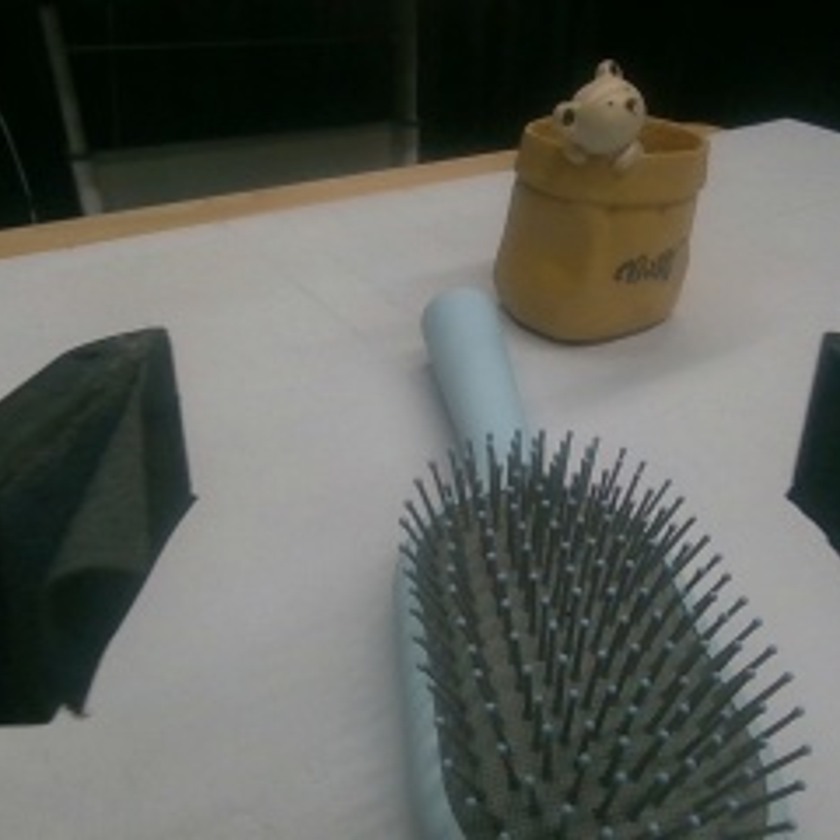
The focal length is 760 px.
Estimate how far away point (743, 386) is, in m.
0.300
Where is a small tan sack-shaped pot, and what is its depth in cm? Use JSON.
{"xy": [600, 225], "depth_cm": 29.1}
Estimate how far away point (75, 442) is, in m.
0.072
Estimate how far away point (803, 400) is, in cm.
29.2
